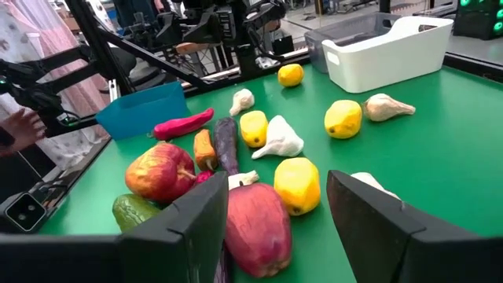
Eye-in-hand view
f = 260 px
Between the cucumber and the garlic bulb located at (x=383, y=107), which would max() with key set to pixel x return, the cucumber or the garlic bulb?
the garlic bulb

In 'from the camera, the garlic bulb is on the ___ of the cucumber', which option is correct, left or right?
right

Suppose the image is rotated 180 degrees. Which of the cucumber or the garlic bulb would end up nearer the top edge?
the cucumber

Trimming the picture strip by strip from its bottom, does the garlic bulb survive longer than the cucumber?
yes

